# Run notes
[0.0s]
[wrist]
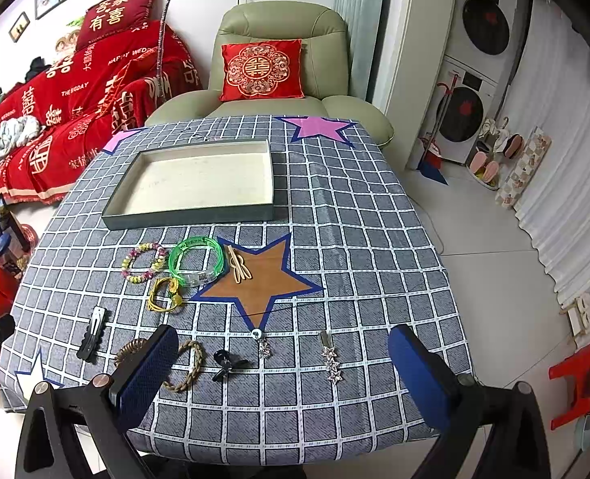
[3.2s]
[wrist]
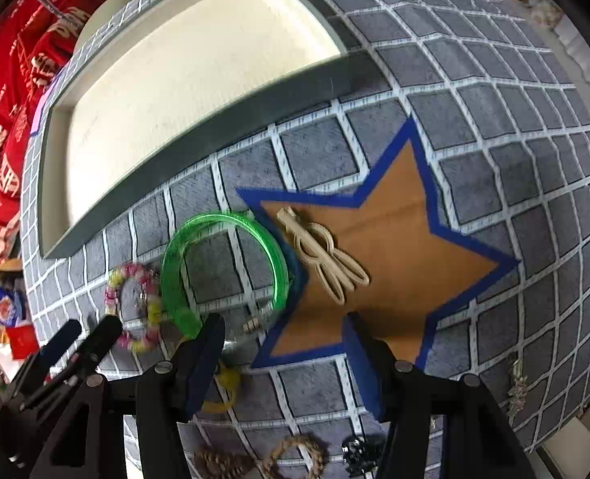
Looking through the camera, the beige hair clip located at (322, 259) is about 4.9 inches away.
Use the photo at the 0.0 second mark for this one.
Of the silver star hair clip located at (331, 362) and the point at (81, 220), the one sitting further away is the point at (81, 220).
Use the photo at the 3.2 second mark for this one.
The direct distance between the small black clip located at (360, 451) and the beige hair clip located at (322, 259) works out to 5.2 inches.
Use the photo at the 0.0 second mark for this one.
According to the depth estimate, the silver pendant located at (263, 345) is 10.2 inches from the camera.
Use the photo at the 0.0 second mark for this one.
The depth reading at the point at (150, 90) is 33.9 inches.
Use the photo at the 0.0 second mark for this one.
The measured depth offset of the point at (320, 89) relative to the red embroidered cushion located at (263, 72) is 6.0 inches.
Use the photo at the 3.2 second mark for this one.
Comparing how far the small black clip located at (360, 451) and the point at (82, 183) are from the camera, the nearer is the small black clip located at (360, 451).
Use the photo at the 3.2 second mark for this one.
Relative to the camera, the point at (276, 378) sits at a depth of 5.1 inches.
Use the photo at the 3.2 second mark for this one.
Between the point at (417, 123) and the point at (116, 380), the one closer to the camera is the point at (116, 380).
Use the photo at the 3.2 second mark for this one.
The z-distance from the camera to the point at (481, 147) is 4.3 inches.
